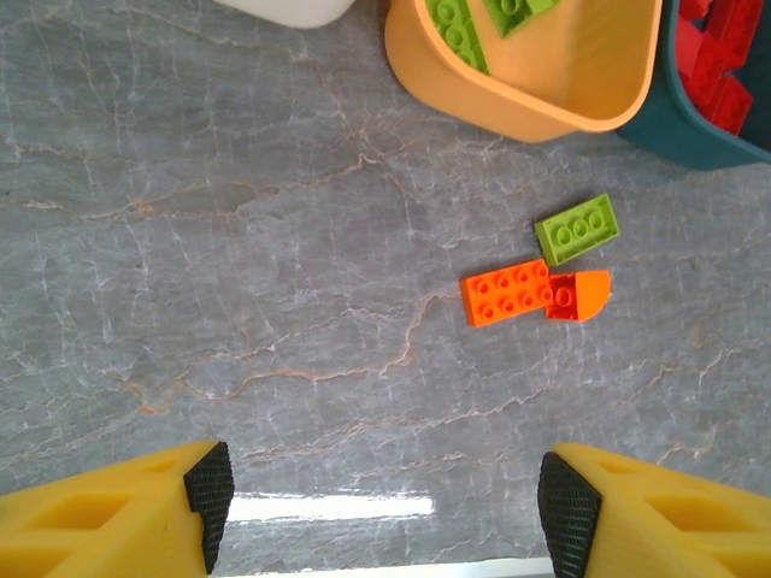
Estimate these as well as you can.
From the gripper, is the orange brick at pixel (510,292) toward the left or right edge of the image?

right

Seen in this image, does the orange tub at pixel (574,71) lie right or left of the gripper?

right

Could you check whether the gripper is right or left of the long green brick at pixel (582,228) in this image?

left

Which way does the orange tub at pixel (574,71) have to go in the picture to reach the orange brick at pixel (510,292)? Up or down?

down

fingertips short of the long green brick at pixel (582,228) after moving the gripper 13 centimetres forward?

yes

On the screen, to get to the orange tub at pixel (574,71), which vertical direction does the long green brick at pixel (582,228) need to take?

up

